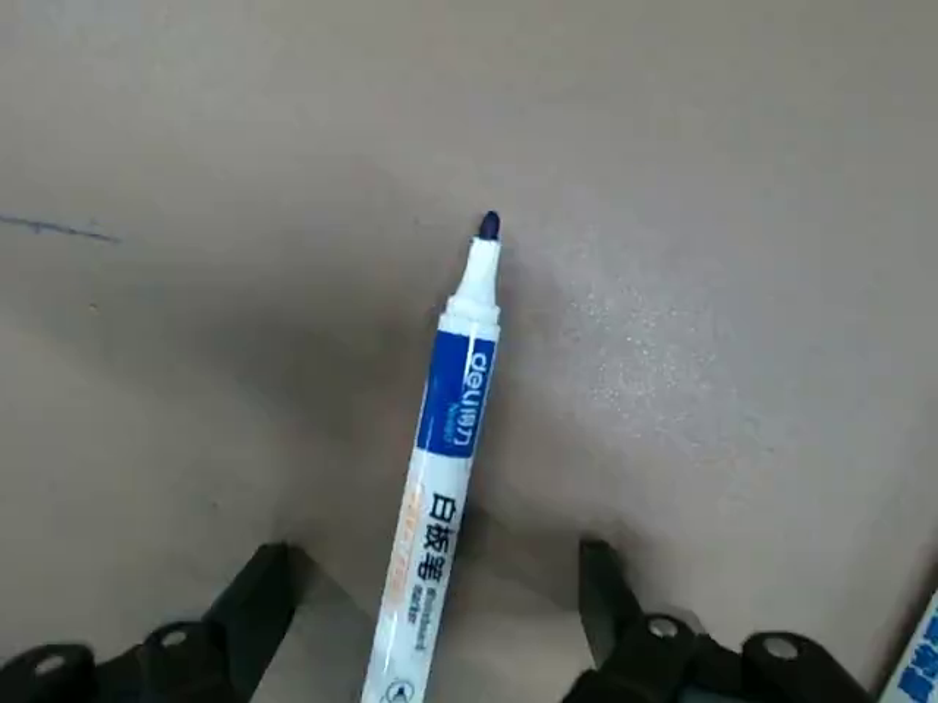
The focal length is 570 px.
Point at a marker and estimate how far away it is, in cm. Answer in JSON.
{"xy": [466, 330], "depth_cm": 13.1}
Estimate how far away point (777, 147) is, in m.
0.14
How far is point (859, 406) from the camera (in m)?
0.14
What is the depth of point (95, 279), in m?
0.14
